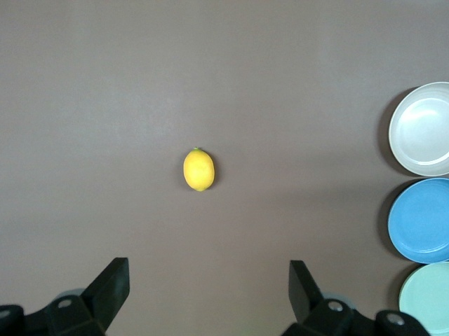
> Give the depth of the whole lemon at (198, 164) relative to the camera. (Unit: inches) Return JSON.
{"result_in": 20.9}
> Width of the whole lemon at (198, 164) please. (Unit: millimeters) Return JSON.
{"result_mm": 60}
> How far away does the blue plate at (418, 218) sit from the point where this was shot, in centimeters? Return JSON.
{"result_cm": 58.6}
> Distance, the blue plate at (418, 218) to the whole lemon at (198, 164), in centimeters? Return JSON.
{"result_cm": 48.8}
